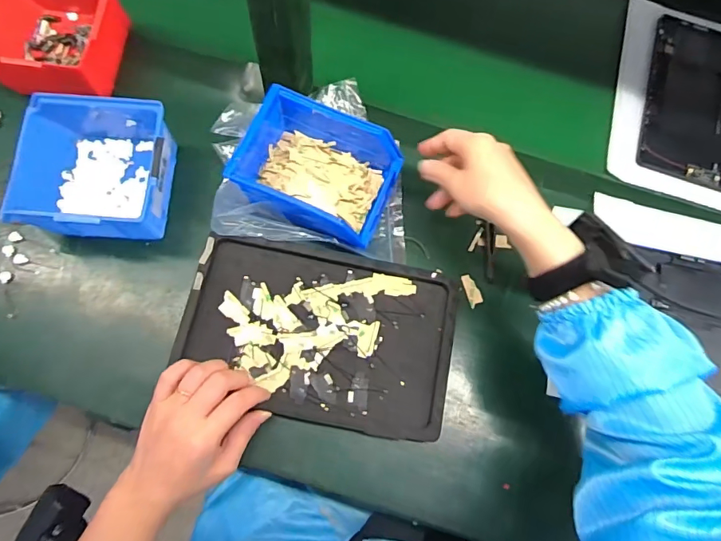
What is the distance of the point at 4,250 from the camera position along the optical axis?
0.456 m

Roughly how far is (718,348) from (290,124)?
495 mm

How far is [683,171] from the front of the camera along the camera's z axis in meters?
0.527

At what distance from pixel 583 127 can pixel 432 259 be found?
0.266 metres

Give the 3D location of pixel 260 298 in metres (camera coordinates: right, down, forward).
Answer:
(-0.096, 0.026, 0.431)

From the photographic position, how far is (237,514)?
53.9 cm

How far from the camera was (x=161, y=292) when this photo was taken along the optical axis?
442 mm

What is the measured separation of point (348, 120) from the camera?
0.432 meters

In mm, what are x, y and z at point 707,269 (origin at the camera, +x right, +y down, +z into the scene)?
(368, -1, 472)

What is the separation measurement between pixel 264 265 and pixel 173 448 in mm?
179

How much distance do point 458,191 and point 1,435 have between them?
0.744m

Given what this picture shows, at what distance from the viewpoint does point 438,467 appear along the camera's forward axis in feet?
1.345

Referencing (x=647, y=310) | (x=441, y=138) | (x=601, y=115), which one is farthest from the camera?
(x=601, y=115)

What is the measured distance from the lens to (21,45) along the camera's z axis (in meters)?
0.537

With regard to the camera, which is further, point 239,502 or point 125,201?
point 239,502

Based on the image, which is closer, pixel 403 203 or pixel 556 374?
pixel 556 374

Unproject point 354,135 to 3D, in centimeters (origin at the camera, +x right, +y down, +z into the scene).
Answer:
(-0.6, -13.2, 44.0)

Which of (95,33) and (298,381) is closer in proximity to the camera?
(298,381)

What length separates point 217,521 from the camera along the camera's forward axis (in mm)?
536

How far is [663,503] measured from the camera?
27.6 centimetres

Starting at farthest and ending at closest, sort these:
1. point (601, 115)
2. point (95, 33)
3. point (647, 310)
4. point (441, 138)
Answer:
point (601, 115) → point (95, 33) → point (441, 138) → point (647, 310)

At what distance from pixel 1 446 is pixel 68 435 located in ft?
1.515

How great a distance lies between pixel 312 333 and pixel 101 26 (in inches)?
15.15
